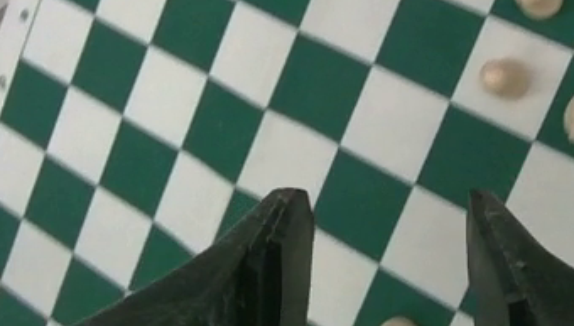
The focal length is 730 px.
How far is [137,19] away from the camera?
1.188ft

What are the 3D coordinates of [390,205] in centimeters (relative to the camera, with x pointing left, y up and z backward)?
(-4.3, -1.7, -30.0)

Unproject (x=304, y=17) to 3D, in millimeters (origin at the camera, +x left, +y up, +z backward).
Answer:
(-8, 63, -316)

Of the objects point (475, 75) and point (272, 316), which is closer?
point (272, 316)

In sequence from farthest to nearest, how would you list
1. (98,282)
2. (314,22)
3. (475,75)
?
(98,282) > (314,22) > (475,75)

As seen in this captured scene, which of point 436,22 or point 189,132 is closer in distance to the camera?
point 436,22

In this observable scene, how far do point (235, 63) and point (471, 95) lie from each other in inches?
4.35

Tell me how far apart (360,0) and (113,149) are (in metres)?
0.145

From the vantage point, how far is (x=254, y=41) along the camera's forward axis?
32.9 centimetres

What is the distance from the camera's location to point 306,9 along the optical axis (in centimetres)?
31.5

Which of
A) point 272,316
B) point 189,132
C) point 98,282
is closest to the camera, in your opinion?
point 272,316

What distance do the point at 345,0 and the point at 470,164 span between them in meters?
0.087

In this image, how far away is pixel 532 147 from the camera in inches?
10.63

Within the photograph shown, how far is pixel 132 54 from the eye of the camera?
0.364m

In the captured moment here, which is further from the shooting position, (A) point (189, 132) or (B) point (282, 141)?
(A) point (189, 132)

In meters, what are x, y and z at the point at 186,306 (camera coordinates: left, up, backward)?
(0.011, -0.017, -0.090)

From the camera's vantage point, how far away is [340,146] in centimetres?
31.1

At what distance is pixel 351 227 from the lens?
0.310m

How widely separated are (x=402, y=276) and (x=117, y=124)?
16.0 cm

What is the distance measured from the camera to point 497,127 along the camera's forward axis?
0.277m

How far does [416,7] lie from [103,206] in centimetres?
18.3

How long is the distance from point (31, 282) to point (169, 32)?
0.491 ft

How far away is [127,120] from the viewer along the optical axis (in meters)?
0.367
